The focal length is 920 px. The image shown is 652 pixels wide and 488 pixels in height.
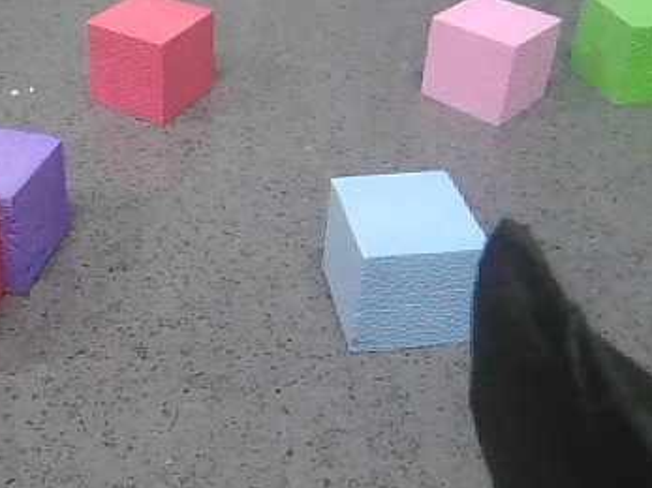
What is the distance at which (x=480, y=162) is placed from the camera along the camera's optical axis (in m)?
0.584

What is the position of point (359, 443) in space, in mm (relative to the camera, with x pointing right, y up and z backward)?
(14, -83, -406)

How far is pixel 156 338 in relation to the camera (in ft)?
1.453

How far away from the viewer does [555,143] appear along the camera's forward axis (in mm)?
605

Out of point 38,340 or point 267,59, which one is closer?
point 38,340

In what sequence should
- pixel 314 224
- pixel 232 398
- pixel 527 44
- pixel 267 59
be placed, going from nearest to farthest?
1. pixel 232 398
2. pixel 314 224
3. pixel 527 44
4. pixel 267 59

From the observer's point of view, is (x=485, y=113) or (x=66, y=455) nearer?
(x=66, y=455)

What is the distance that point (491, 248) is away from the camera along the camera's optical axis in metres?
0.112

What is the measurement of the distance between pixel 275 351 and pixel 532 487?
344 mm

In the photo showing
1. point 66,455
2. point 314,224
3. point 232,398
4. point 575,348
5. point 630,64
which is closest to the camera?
point 575,348

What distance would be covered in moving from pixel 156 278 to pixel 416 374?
0.457ft

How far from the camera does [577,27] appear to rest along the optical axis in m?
0.745

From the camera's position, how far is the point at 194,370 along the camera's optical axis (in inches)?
16.90

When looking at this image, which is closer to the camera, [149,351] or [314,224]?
[149,351]

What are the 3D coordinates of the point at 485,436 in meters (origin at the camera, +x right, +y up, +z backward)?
(0.018, -0.022, -0.115)

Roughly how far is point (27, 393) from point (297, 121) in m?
0.271

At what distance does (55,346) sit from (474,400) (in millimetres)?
350

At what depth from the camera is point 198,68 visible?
1.985ft

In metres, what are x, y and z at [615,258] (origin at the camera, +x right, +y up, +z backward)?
(0.154, -0.006, -0.518)

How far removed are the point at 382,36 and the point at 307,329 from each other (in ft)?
1.098

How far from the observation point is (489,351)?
0.111 meters

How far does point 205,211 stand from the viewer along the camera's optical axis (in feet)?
1.719

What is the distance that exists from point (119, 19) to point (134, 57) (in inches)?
1.21
